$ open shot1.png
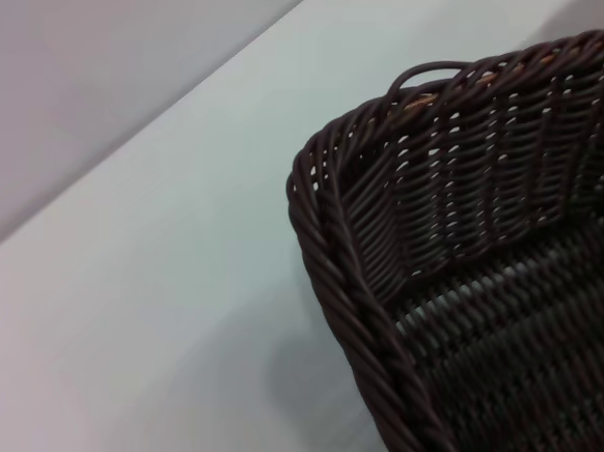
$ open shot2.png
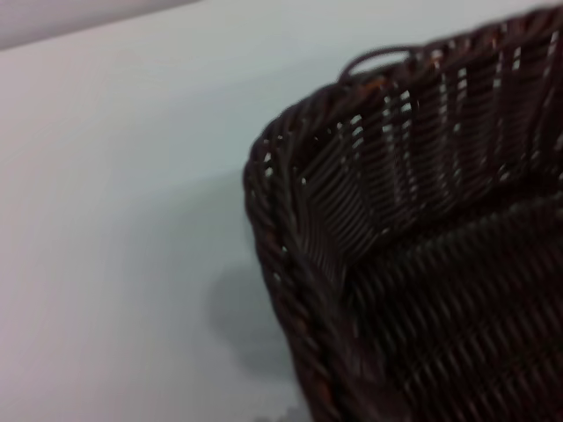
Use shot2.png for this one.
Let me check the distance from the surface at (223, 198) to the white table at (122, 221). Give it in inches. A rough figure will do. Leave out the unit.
3
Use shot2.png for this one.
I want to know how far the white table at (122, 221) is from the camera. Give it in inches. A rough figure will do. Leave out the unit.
14
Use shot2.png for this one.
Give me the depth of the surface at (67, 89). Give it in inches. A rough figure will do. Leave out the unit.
16
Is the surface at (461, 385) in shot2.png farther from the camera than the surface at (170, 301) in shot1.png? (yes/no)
No
